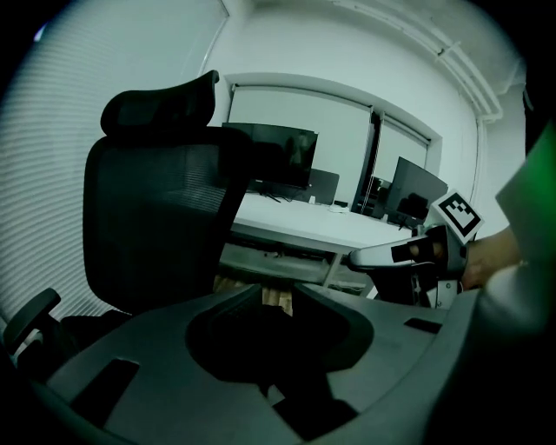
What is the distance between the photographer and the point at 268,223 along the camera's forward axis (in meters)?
0.462

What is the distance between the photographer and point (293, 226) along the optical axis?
18.99 inches

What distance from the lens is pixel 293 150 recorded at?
77.5 centimetres

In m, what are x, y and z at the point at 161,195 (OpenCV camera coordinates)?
(-0.231, -0.050, 0.206)

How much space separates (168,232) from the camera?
0.211 meters

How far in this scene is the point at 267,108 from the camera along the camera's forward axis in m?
0.994

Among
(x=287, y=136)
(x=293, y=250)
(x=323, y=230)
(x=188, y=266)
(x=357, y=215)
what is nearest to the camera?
(x=188, y=266)

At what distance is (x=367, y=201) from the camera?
48.73 inches

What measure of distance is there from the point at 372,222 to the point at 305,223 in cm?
64.2

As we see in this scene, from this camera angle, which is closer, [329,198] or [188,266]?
[188,266]

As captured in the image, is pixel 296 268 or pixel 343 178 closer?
pixel 343 178

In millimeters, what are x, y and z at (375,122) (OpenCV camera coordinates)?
(1007, -1023, 984)

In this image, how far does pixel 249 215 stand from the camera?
51.8 cm

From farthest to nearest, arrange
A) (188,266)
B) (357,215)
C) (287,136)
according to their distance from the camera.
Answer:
(357,215) > (287,136) > (188,266)

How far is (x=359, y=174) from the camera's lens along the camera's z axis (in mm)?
1107

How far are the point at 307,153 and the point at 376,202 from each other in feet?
2.367

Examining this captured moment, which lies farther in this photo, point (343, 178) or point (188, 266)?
point (343, 178)

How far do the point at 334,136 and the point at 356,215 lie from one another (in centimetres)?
73.8

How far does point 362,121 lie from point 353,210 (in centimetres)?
90.0

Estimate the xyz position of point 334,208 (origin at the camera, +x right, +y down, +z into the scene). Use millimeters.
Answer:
(396, -94, 880)

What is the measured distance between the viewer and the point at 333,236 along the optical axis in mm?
450

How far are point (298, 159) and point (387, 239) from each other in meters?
0.682

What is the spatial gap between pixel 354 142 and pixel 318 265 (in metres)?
1.367
